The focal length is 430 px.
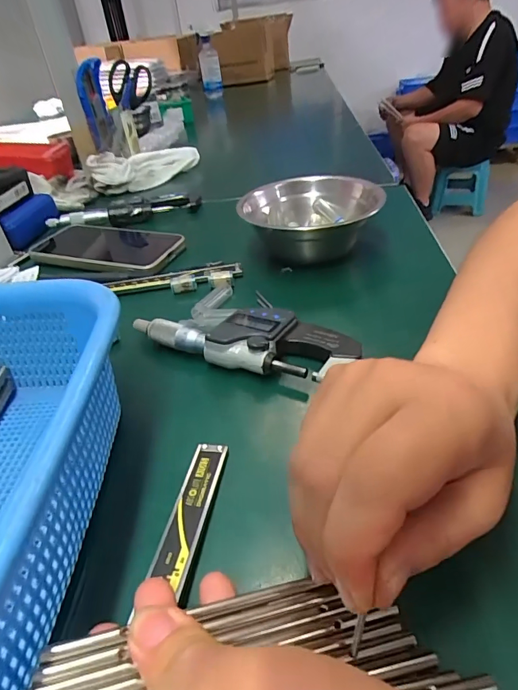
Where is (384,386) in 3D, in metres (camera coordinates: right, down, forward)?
(0.043, 0.014, 0.145)

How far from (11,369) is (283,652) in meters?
0.240

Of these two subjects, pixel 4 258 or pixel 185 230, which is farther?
pixel 185 230

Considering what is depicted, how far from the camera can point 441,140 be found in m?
1.711

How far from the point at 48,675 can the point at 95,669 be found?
13 millimetres

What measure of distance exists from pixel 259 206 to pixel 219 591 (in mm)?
345

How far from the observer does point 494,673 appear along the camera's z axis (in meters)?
0.145

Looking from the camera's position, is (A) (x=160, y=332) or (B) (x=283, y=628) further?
(A) (x=160, y=332)

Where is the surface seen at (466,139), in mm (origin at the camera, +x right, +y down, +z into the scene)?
(856, -847, 1764)

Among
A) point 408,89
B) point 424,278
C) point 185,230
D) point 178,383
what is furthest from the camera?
point 408,89

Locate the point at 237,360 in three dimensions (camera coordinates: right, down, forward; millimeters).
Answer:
(-14, 10, 269)

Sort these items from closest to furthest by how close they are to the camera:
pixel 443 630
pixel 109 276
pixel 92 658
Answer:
pixel 92 658 < pixel 443 630 < pixel 109 276

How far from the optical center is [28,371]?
0.888 feet

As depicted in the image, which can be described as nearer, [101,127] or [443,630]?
[443,630]

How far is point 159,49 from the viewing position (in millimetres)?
1326

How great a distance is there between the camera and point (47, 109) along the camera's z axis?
1.240 metres

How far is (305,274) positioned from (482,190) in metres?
2.092

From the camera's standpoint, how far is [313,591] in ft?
0.522

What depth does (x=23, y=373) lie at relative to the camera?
0.271 m

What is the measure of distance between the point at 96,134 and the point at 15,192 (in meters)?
0.173

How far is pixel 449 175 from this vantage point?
1934 millimetres

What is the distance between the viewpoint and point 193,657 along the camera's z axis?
111 millimetres

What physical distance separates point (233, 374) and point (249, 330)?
3.0cm
